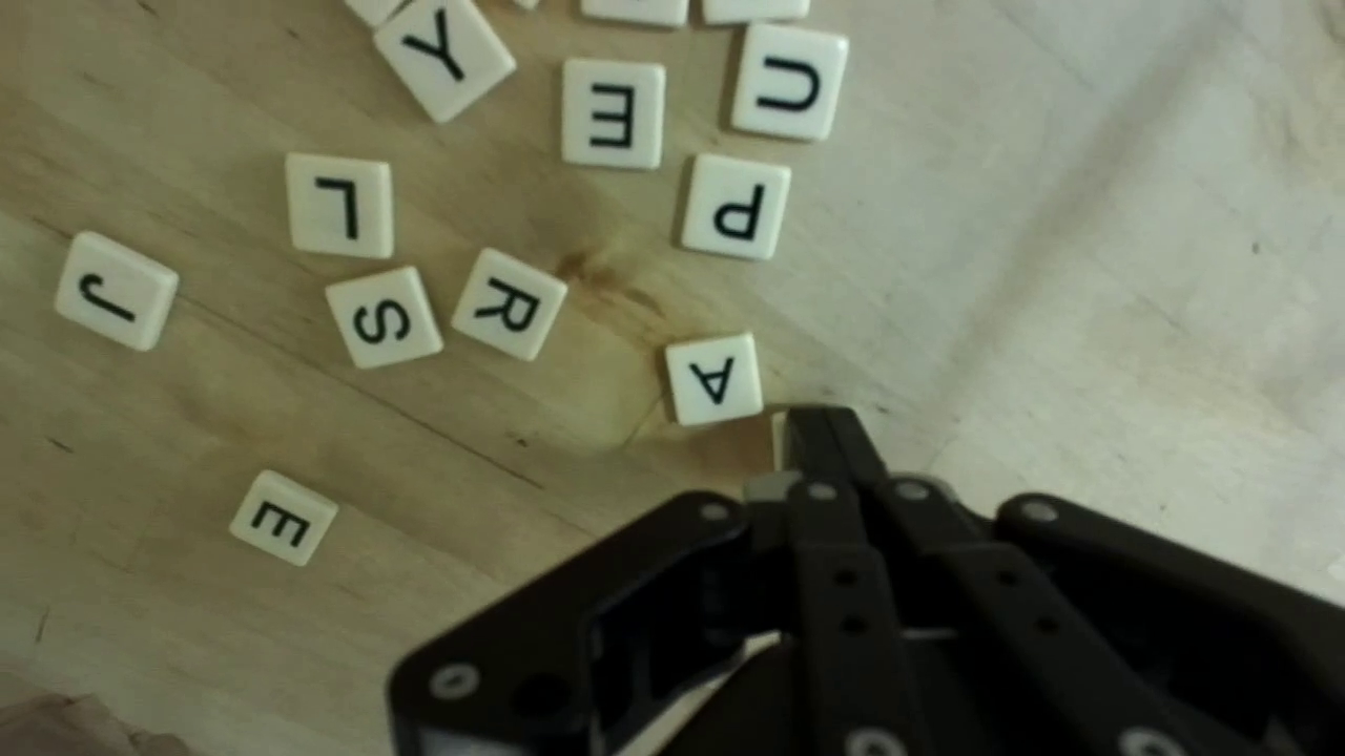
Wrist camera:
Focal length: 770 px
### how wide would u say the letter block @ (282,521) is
Measured across, the letter block @ (282,521) comes to 0.019 meters.

